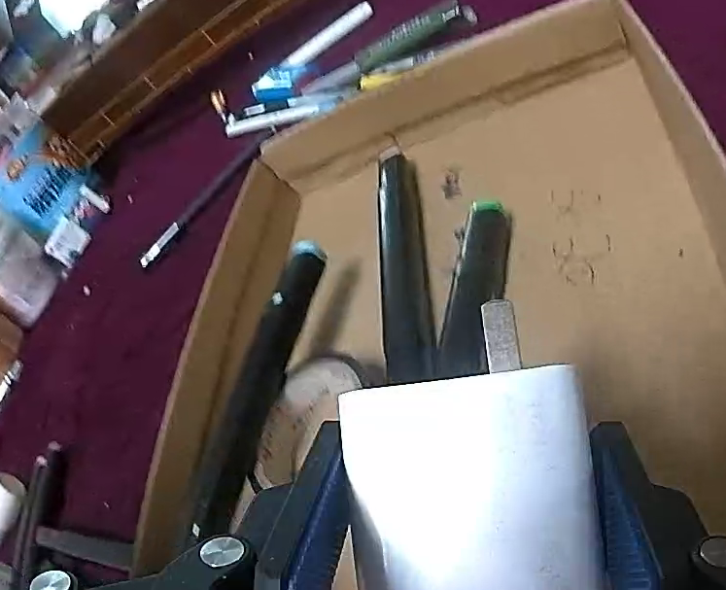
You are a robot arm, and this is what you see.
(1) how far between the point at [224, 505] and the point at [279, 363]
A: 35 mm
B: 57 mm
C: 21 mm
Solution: B
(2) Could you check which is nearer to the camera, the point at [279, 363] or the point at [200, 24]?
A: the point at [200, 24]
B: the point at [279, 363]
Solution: B
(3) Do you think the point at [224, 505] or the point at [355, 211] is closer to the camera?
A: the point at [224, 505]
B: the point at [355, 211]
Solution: A
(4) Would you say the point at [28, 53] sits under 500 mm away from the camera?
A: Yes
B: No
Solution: B
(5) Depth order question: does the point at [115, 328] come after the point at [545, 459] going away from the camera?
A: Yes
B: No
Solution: A
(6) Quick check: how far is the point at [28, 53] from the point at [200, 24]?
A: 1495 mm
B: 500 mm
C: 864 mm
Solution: B
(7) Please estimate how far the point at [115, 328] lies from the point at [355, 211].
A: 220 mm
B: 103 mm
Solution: A
